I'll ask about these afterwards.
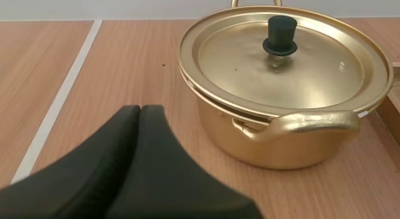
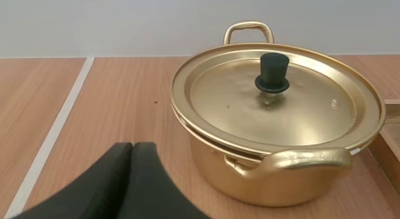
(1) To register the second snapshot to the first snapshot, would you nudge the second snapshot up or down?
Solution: up
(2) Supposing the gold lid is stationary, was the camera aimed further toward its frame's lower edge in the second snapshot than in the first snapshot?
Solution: no
